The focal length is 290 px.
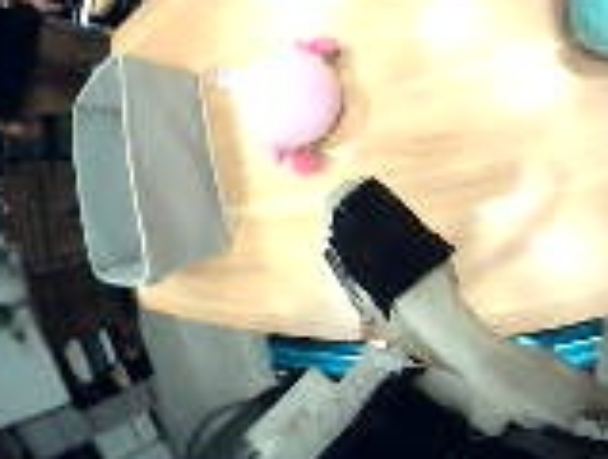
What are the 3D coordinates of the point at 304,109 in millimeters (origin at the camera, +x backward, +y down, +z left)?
(-288, -127, 0)

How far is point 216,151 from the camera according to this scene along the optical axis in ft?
1.526

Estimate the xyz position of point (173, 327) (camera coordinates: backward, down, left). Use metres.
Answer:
(-2.055, 0.764, 0.951)

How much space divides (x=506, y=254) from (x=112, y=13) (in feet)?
8.495

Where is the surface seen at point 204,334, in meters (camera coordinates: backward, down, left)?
(-1.867, 0.720, 0.647)

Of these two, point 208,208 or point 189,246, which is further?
point 208,208

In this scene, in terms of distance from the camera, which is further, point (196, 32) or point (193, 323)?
point (193, 323)

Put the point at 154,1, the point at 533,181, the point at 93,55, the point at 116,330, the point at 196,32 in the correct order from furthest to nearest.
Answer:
the point at 116,330, the point at 93,55, the point at 154,1, the point at 196,32, the point at 533,181

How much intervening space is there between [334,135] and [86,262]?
2455mm

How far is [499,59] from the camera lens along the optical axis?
23.7 centimetres

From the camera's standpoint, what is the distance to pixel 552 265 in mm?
265

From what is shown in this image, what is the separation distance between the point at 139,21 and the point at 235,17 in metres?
0.359

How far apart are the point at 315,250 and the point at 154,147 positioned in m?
0.272

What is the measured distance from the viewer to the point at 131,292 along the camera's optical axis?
7.687 feet

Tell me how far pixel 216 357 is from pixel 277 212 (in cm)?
178.0

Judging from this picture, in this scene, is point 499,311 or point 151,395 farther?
point 151,395

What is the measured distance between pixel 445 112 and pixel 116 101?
0.584 metres

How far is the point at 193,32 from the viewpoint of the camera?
0.441m

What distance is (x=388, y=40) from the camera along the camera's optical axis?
0.951 feet

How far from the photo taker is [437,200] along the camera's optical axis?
12.38 inches

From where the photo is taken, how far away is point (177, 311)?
0.623 m

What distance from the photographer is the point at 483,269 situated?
307mm

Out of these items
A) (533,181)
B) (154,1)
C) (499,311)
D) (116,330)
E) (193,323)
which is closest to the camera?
(533,181)
